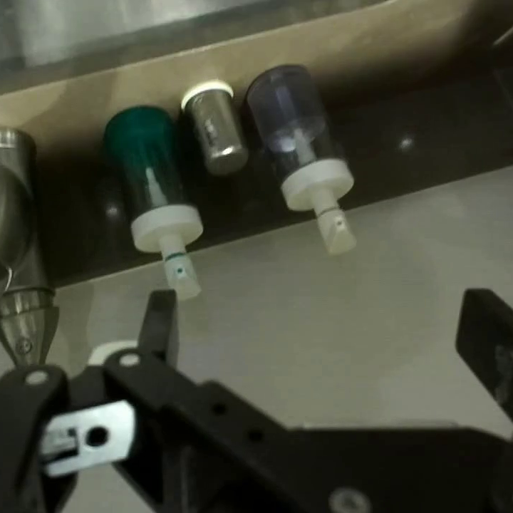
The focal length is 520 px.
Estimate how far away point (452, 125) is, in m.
0.56
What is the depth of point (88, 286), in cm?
50.6
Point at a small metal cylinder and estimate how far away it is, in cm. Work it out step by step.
Location: (216, 127)
Edge pixels: (202, 82), (227, 175)
Span in the image = √((227 − 202)² + (175 − 82)²) = 96 px
Actual span ≈ 8.3 cm
Depth = focal length × actual span / span in the image = 520 × 8.3 / 96 = 45.0 cm
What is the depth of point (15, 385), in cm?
10.4
